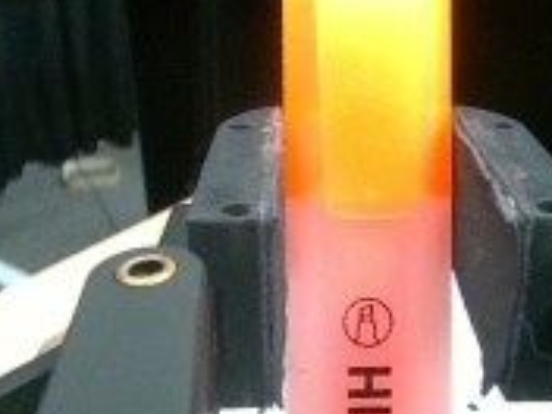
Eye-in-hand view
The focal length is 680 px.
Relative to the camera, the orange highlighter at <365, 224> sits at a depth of 9cm.
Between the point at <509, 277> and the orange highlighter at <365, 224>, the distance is 2cm.
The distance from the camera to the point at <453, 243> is 10cm.
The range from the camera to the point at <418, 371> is 10cm.
